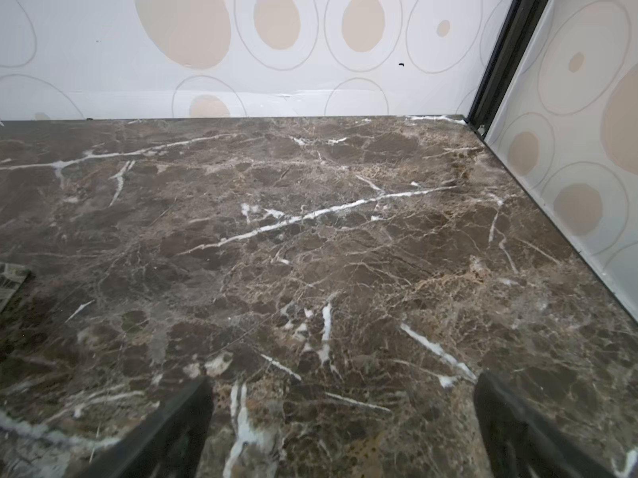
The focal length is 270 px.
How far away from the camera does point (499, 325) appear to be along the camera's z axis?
0.607 feet

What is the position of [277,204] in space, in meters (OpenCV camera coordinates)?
(-0.039, -0.031, 0.268)

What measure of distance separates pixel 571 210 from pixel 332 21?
1.221 ft

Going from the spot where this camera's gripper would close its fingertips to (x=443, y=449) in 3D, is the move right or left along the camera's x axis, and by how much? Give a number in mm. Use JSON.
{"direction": "right", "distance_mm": 60}

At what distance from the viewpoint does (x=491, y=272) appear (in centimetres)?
21.4

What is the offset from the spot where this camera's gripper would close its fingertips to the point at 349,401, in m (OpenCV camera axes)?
(0.010, 0.041, 0.065)

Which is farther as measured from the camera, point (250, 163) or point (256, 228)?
point (250, 163)

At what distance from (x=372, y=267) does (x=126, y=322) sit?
0.589 feet

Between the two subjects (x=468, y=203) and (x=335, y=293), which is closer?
(x=335, y=293)

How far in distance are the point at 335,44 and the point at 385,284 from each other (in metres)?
0.325

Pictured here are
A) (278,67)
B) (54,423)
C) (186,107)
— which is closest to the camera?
(54,423)

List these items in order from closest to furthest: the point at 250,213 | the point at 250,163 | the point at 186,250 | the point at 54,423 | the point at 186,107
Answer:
1. the point at 54,423
2. the point at 186,250
3. the point at 250,213
4. the point at 250,163
5. the point at 186,107

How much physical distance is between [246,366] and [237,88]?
36.6 centimetres

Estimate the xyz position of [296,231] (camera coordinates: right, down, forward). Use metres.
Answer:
(-0.019, -0.006, 0.246)

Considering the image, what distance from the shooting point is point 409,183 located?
28.8cm

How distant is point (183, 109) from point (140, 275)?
288 mm

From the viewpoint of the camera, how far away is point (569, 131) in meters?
0.293

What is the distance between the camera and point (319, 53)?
0.372m

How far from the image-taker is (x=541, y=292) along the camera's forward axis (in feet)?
0.657

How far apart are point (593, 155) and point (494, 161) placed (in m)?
0.096

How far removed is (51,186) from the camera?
0.285 m

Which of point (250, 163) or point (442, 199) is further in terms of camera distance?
point (250, 163)

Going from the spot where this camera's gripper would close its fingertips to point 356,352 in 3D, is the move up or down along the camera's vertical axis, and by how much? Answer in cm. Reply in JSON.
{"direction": "down", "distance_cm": 2.1}

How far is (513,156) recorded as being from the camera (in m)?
0.382

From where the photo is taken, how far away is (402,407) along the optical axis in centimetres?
15.6

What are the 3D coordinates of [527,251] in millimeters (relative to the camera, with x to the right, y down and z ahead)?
(188, 11, 226)

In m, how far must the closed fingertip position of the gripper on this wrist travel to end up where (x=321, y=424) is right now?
0.076
